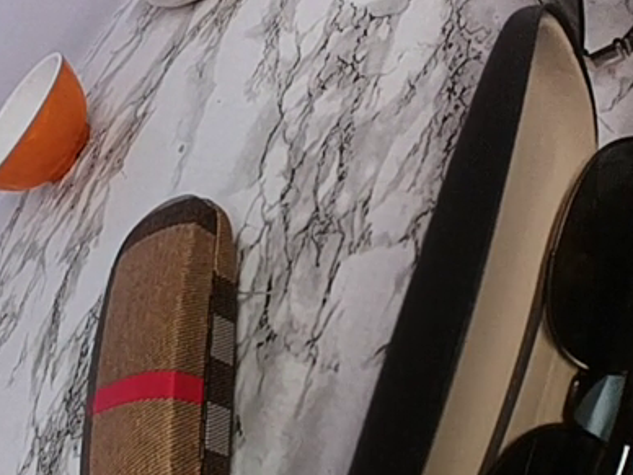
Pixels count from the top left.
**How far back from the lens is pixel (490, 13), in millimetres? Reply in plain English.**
Along the camera's viewing axis, pixel (490, 13) is 215 millimetres out.

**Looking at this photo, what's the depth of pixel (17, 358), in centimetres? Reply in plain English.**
From the viewpoint of this photo, pixel (17, 358) is 31.4 centimetres away.

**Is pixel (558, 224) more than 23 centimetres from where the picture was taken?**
no

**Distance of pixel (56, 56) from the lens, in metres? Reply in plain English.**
From the viewpoint of this photo, pixel (56, 56) is 0.377 metres away.

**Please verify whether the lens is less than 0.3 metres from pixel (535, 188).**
yes

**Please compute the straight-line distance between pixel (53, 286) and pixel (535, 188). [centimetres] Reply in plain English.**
Pixel (535, 188) lies at a distance from pixel (53, 286) of about 30.3 centimetres.

